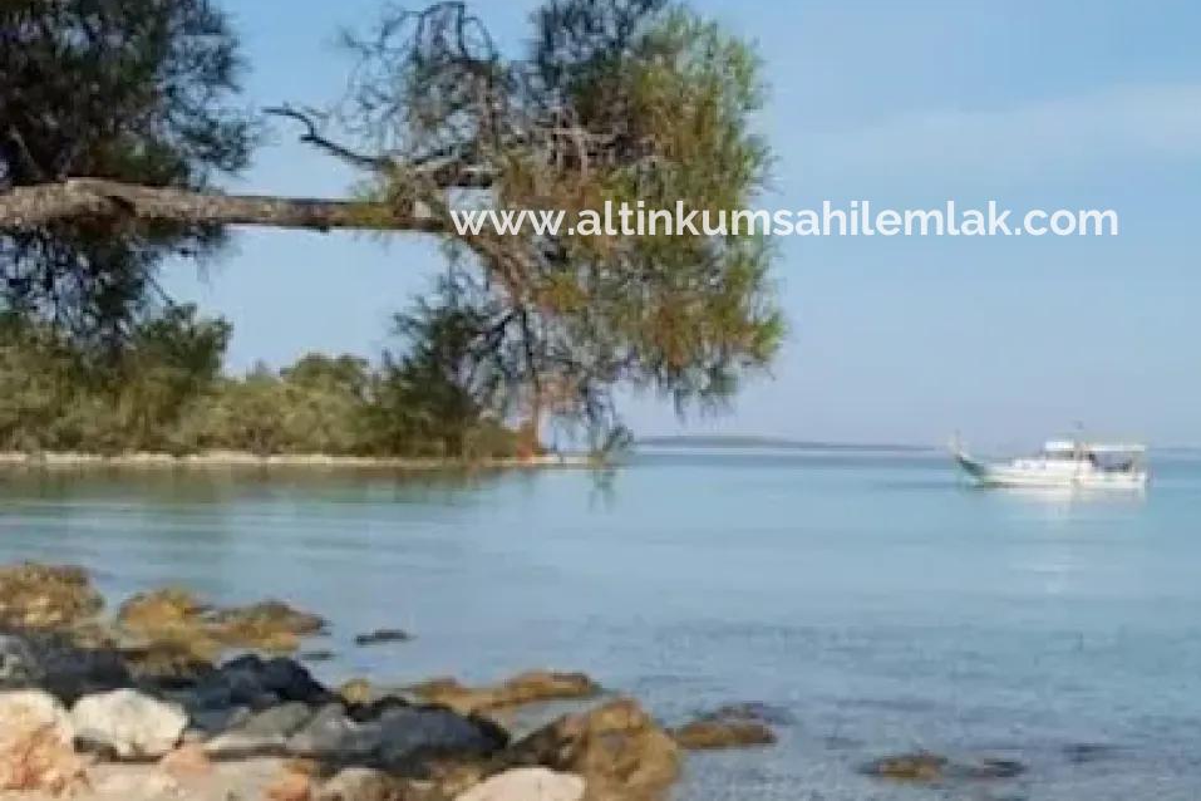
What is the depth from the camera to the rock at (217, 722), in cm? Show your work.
Edges: (190, 725), (252, 716)
True size across the view ≈ 35.7 cm
Apparent size = √((252 − 190)² + (725 − 716)²) = 63 px
Focal length ≈ 2080 px
Distance = focal length × true size / apparent size = 2080 × 35.7 / 63 = 1178.7 cm
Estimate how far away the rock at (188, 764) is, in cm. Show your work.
Edges: (159, 761), (210, 761)
True size across the view ≈ 23.0 cm
Apparent size = 210 − 159 = 51 px
Distance = focal length × true size / apparent size = 2080 × 23.0 / 51 = 938.0 cm
